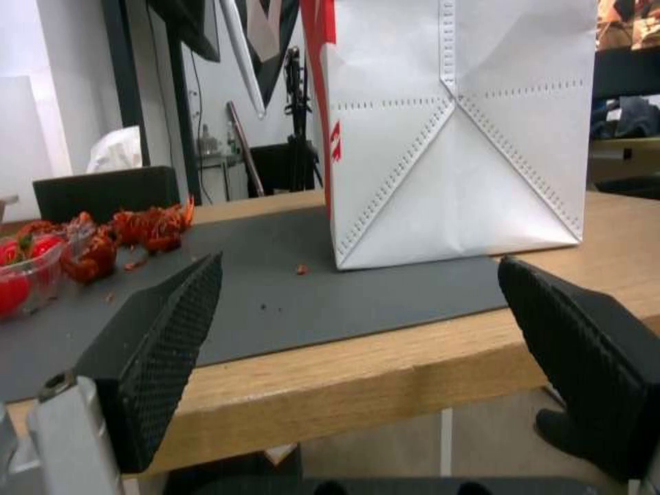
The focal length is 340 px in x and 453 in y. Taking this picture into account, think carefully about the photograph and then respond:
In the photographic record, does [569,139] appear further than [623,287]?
Yes

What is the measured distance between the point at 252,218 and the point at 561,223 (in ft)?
1.395

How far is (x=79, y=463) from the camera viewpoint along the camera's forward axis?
0.060 metres

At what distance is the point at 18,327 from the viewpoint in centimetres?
25.0

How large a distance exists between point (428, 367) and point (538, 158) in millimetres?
178

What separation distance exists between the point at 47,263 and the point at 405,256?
0.973ft

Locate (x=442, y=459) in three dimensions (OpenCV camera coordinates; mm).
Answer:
(321, 453, 952)

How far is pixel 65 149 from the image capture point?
71.5 cm

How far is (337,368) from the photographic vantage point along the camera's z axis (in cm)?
16.3

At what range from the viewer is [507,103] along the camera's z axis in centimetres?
25.1

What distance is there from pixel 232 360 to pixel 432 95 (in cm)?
20.0

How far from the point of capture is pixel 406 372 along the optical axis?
0.519ft

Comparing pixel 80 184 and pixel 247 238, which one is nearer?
pixel 247 238

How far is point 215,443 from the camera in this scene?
0.502 ft

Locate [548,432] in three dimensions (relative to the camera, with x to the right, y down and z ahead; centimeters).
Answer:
(79.7, 50.2, 121.0)

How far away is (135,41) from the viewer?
917mm

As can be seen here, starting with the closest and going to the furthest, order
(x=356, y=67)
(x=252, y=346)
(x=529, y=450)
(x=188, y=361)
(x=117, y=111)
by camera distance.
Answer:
(x=188, y=361) < (x=252, y=346) < (x=356, y=67) < (x=117, y=111) < (x=529, y=450)
